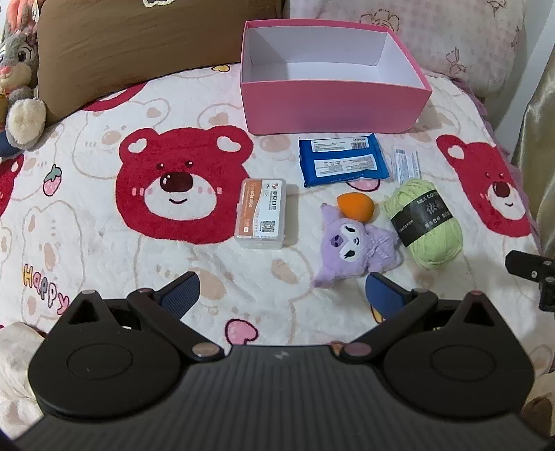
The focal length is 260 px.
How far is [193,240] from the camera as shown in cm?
33.3

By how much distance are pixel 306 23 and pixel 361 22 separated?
0.130 m

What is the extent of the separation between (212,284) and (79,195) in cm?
31.2

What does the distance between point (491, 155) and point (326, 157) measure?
0.367 meters

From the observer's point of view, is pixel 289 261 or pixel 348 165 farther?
pixel 348 165

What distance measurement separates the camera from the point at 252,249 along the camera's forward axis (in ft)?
1.101

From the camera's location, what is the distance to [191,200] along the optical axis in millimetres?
362

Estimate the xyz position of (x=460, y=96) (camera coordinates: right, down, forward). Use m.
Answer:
(0.427, -0.277, 0.454)

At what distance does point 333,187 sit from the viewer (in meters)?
0.375

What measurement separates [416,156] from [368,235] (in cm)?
17.6

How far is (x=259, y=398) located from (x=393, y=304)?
8.2cm

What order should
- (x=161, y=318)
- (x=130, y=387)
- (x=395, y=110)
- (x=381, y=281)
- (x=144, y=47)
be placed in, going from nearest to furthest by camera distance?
(x=130, y=387)
(x=161, y=318)
(x=381, y=281)
(x=395, y=110)
(x=144, y=47)

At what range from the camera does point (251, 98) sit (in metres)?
0.333

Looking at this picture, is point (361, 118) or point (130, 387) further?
point (361, 118)

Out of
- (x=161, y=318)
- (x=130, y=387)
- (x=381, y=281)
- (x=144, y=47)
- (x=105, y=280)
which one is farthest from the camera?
(x=144, y=47)

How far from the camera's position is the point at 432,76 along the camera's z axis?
49.2 cm

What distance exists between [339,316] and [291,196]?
0.178 meters

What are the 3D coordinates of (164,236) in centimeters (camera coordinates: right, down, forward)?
(-16.1, 3.1, 33.3)

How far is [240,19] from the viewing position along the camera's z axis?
1.287ft

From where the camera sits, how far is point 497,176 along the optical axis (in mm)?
374

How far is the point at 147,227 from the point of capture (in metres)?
0.339

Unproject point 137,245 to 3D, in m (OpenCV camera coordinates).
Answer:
(-0.202, 0.044, 0.326)

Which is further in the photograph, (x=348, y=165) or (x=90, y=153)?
(x=90, y=153)
